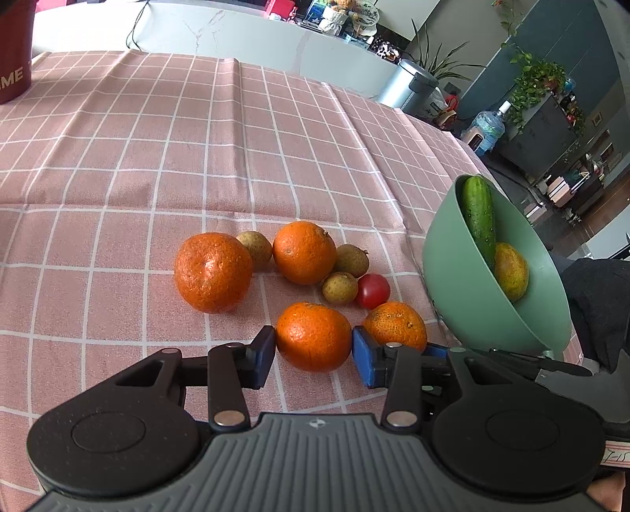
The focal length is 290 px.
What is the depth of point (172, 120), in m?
0.247
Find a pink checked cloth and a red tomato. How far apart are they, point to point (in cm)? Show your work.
Pink checked cloth: pixel (130, 153), depth ~ 20.3 cm
Red tomato: pixel (375, 290), depth ~ 20.5 cm
Offset in the image plane ~ 23.2 cm
Depth offset = 20.5 - 20.3 = 0.2 cm
Distance = sqrt(offset in the image plane**2 + depth offset**2) = sqrt(23.2**2 + 0.2**2) = 23.2 cm
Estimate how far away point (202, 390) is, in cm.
14.2
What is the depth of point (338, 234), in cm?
25.2
